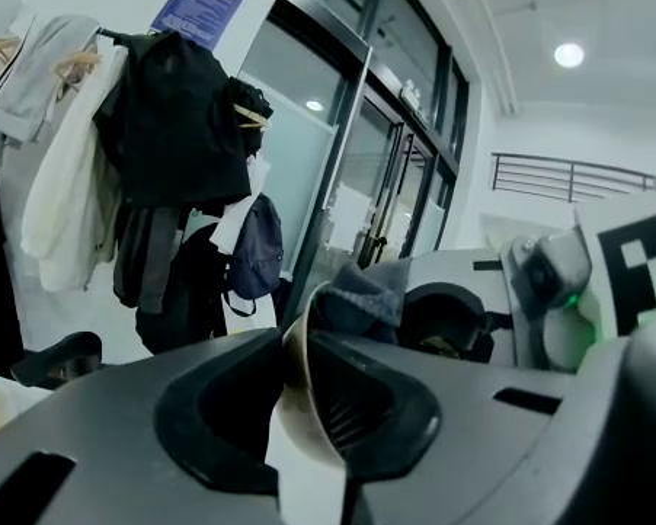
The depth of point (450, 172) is three hundred ten centimetres.
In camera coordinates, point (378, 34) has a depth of one hundred fifty-four centimetres.
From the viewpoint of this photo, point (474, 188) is three hundred twenty-five centimetres away.
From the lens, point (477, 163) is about three hundred seventeen centimetres away.
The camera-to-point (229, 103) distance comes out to fifty centimetres.
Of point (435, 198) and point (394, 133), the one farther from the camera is point (435, 198).
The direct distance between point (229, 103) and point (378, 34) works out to two hundred twenty-nine centimetres.
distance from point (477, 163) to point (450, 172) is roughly sixty-six centimetres
